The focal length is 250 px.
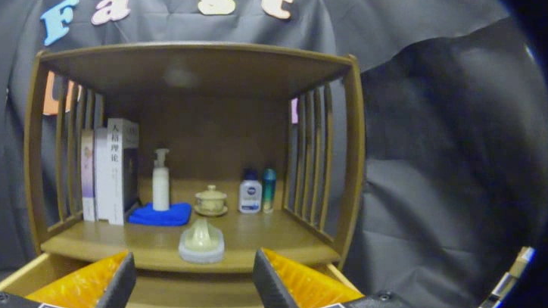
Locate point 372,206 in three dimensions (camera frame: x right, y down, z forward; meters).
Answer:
(0.430, 0.238, 0.980)

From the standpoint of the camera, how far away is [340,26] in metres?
1.075

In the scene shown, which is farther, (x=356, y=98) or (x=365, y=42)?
(x=365, y=42)

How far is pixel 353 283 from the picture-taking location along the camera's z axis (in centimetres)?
92.1

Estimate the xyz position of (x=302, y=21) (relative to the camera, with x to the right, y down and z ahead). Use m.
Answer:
(0.208, -0.790, 1.142)

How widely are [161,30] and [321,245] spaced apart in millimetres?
1136

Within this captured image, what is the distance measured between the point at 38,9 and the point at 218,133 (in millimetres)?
1390

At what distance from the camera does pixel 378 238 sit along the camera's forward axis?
902 millimetres

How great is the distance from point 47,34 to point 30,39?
10.3cm

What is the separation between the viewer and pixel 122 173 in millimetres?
438

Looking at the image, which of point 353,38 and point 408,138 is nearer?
point 408,138

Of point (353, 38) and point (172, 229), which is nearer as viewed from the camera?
point (172, 229)

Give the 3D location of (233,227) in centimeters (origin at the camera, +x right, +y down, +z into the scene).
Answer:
(-8.2, 18.4, 51.6)

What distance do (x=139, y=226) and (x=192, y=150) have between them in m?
0.275

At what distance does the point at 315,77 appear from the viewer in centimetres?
48.8

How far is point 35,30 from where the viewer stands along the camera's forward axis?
26.51 inches

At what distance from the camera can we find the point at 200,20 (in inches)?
38.60

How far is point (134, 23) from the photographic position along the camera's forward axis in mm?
882

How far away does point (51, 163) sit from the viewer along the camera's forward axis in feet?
2.536

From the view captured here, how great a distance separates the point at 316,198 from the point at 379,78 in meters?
0.776

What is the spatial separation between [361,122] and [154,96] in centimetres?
52.1

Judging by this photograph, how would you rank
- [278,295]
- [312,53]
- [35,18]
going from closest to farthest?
[278,295], [312,53], [35,18]

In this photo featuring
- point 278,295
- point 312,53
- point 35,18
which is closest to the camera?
point 278,295
